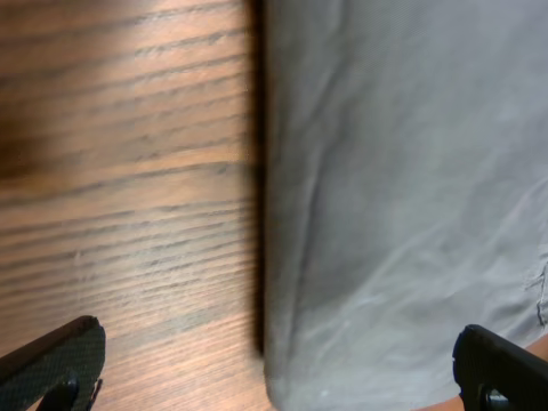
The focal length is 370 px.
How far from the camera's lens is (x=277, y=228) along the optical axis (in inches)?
6.17

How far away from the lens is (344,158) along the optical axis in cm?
15.1

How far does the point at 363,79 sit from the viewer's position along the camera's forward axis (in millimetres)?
140

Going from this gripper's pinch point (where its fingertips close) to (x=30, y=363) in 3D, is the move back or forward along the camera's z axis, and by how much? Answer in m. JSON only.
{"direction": "back", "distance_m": 0.027}

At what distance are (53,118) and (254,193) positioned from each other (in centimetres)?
7.2

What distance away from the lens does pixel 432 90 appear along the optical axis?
15.5 centimetres

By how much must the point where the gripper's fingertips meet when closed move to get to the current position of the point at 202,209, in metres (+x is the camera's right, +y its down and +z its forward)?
(-0.028, -0.032, 0.047)

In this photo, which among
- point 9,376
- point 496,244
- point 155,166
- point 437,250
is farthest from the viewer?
point 496,244

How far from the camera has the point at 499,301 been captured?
0.262 m

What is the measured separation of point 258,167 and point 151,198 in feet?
0.135

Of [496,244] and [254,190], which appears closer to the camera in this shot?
[254,190]

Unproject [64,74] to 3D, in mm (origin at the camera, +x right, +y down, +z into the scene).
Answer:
(-59, -37, 104)

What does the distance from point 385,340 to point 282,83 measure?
0.162m

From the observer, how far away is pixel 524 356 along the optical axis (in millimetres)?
73

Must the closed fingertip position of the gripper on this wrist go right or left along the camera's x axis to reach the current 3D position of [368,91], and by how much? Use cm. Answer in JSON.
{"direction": "right", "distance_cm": 3.5}

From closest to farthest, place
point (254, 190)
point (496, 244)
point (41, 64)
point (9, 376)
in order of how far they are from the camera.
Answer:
point (9, 376)
point (41, 64)
point (254, 190)
point (496, 244)

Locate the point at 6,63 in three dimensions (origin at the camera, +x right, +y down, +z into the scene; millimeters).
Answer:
(-70, -37, 98)

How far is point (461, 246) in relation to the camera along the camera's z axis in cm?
21.3

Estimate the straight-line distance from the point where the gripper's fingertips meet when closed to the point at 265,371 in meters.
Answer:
0.116

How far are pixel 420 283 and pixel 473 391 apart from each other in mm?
127

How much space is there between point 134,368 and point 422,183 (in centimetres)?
15.8

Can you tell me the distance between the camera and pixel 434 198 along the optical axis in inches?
7.26

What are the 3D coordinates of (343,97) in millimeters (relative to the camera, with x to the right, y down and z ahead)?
(26, -41, 140)

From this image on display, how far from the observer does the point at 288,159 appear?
143 millimetres

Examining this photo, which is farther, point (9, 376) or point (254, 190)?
point (254, 190)

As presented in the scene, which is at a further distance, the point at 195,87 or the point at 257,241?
the point at 257,241
